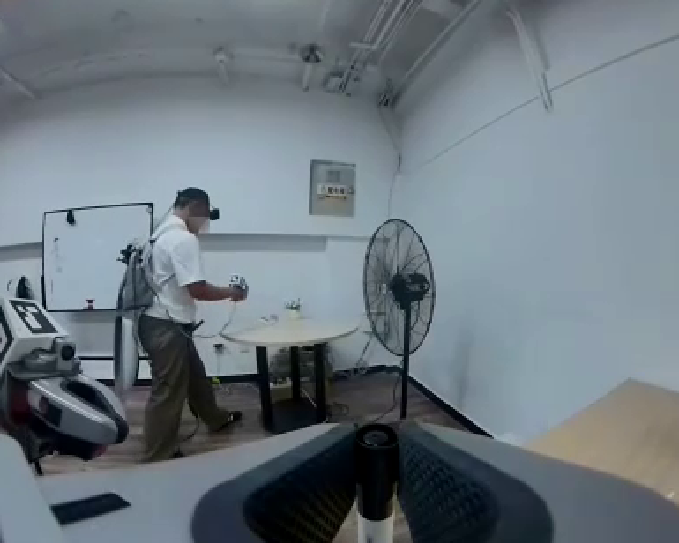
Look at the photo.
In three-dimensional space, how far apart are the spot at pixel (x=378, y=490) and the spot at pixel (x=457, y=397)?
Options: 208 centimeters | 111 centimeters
208 centimeters
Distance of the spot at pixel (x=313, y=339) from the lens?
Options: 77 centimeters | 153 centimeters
153 centimeters
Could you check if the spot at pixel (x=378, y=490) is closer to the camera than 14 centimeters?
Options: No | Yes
Yes
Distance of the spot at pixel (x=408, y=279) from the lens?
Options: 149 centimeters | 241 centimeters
149 centimeters
